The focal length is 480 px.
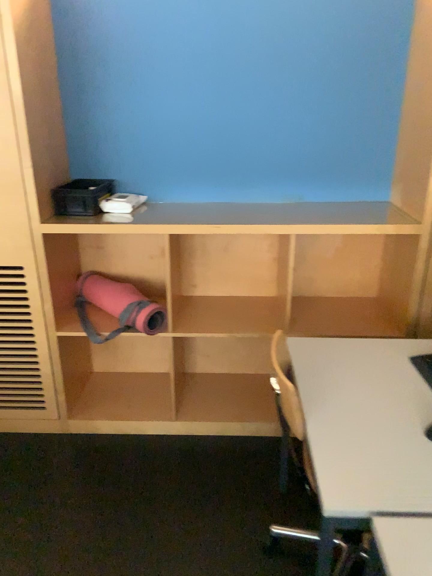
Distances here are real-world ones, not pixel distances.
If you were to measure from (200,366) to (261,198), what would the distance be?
1015mm

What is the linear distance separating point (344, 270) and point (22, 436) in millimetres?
1836

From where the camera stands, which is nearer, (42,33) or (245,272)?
(42,33)

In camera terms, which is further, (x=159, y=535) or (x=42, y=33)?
(x=42, y=33)

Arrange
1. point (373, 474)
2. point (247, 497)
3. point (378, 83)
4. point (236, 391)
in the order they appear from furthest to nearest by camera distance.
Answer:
point (236, 391) → point (378, 83) → point (247, 497) → point (373, 474)

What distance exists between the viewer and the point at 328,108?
2225 mm

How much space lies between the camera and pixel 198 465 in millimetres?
2180

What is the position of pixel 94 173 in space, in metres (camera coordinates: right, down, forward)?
(-0.60, -0.54, 2.38)

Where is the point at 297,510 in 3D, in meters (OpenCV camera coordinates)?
(0.33, 0.92, 1.93)

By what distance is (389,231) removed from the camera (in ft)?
6.65

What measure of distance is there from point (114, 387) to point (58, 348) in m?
0.42

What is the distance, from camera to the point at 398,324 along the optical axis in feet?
7.32

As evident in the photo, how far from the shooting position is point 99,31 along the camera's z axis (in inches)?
84.0

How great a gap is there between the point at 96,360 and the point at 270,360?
986 millimetres

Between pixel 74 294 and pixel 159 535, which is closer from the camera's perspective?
pixel 159 535

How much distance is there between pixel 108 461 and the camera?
221cm

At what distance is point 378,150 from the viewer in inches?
90.0

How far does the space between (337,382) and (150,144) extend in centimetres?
145

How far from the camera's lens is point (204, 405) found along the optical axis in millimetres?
2506

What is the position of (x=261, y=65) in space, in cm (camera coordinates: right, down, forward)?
(21, -98, 217)

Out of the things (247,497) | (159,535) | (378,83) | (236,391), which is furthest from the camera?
(236,391)

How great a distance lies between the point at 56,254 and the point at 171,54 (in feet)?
3.48

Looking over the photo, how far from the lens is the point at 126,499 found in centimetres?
200
